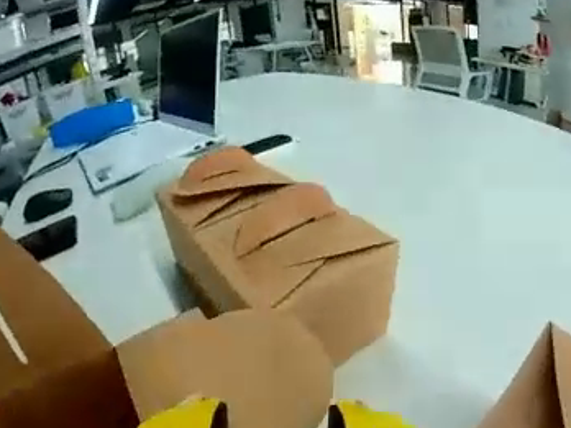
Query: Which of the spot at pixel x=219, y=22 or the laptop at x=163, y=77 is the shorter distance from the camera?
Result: spot at pixel x=219, y=22
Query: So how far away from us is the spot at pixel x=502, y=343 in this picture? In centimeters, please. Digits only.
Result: 20.4
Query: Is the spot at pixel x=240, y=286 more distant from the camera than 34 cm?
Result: no
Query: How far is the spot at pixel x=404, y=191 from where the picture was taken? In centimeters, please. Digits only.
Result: 41.2
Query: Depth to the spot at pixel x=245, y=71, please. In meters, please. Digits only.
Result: 5.150
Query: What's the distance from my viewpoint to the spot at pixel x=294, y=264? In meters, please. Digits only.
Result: 0.179
